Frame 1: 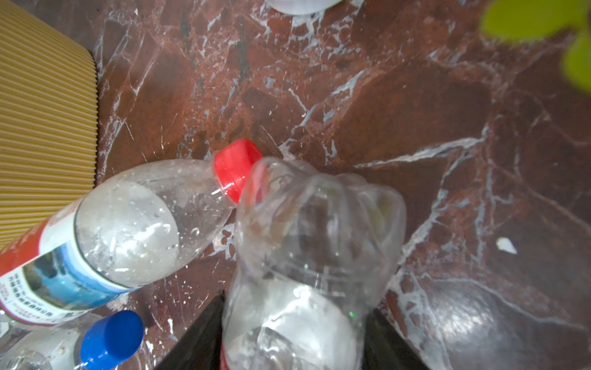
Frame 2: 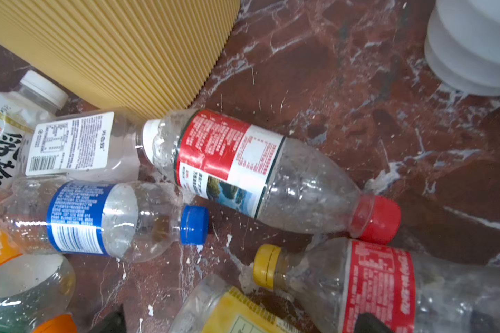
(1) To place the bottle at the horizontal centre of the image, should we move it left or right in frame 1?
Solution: Right
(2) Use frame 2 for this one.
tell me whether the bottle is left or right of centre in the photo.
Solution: Left
